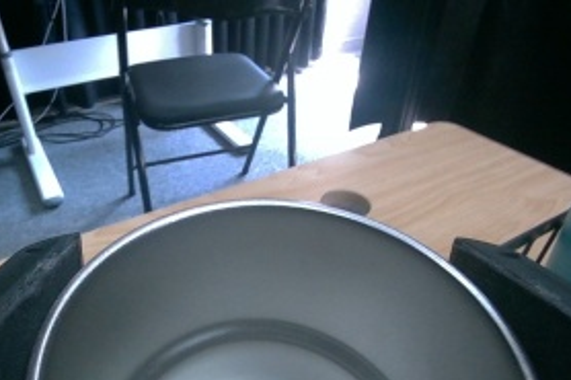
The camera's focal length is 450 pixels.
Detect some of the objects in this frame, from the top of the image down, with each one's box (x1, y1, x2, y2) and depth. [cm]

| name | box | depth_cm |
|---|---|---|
| black folding chair | [115, 0, 308, 212] | 110.1 |
| black curtain | [37, 0, 327, 107] | 215.2 |

